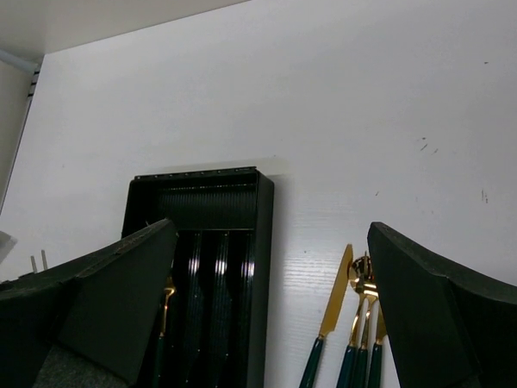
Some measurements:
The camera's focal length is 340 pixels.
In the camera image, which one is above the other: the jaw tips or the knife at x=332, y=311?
The jaw tips
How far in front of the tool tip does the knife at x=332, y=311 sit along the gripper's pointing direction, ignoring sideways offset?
Approximately 6.2 centimetres
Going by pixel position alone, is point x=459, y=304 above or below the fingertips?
Below
